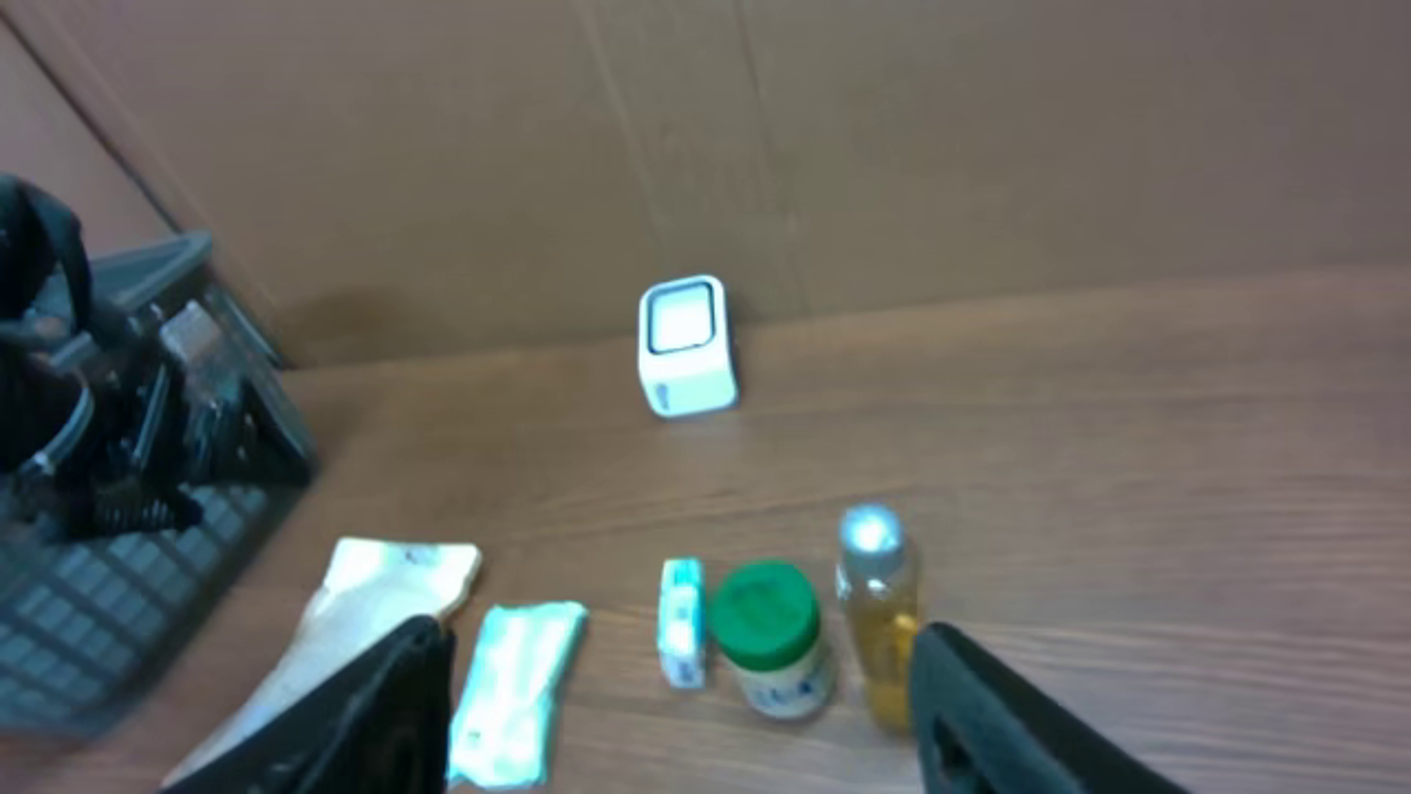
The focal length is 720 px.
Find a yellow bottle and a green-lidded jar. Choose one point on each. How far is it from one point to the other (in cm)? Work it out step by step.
Yellow bottle: pixel (878, 565), depth ~ 35.0 cm
Green-lidded jar: pixel (766, 618), depth ~ 42.4 cm
Offset in the image plane ~ 6.9 cm
Depth offset = 42.4 - 35.0 = 7.4 cm
Straight-line distance = sqrt(offset in the image plane**2 + depth offset**2) = sqrt(6.9**2 + 7.4**2) = 10.1 cm
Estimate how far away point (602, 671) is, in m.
0.525
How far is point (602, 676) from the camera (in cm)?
52.2
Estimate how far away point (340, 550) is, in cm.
66.8
